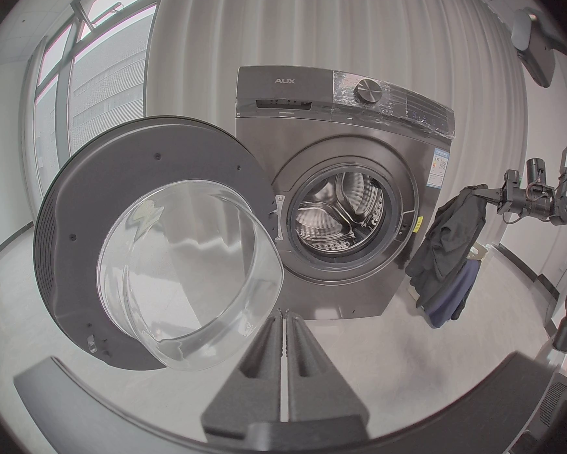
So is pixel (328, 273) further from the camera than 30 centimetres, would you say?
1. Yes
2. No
1.

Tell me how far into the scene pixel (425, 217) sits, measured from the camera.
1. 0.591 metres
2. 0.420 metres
2.

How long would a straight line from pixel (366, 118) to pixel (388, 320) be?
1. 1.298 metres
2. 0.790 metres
2.

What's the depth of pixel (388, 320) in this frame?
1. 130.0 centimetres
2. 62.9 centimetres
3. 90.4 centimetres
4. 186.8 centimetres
2.

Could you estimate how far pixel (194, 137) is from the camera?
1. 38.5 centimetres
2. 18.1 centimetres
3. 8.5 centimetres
2.

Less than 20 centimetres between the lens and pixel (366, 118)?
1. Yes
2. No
2.

